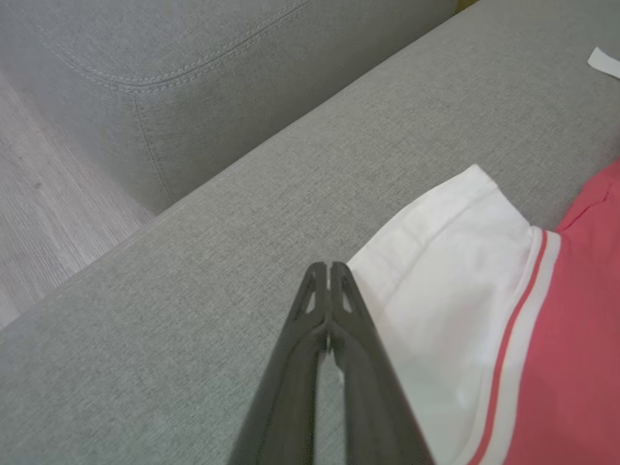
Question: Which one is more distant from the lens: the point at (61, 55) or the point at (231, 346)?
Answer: the point at (61, 55)

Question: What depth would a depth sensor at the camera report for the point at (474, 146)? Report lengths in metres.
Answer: 0.212 meters

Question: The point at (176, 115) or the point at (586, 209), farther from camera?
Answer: the point at (176, 115)

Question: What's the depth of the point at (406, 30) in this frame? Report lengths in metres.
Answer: 0.367 meters

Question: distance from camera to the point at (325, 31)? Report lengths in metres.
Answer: 0.336 meters

